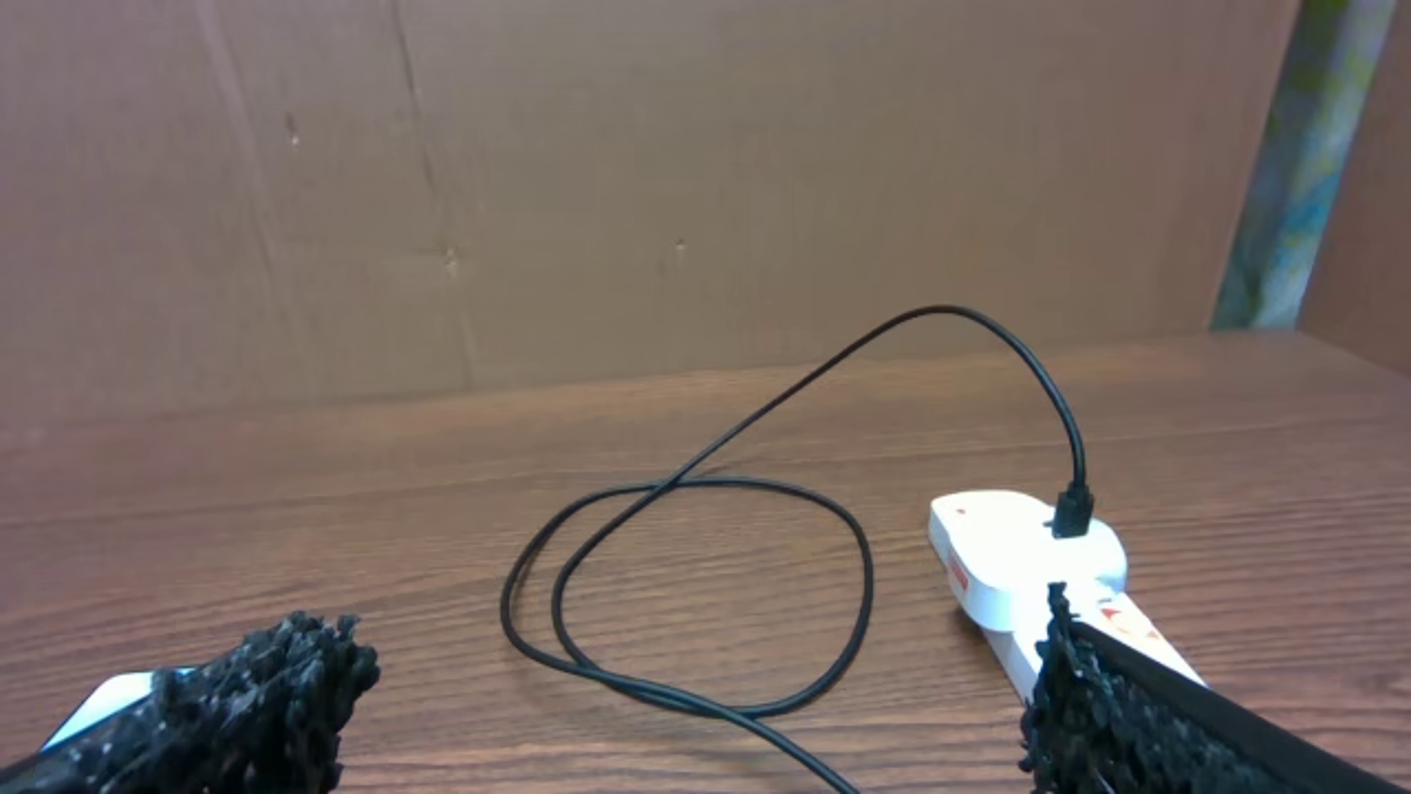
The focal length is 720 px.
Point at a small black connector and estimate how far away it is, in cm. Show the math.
Pixel: (1074, 499)
Endpoints: (1068, 537), (1080, 483)
Apparent size = √((1080 - 1068)² + (537 - 483)²) = 55 px
Actual size ≈ 2.4 cm
Distance = focal length · actual size / apparent size = 720 · 2.4 / 55 = 31.4 cm
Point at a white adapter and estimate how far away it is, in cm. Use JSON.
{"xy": [1002, 552], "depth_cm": 30.9}
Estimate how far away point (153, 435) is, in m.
0.60
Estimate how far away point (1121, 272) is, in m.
0.62
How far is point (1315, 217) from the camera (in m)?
0.60
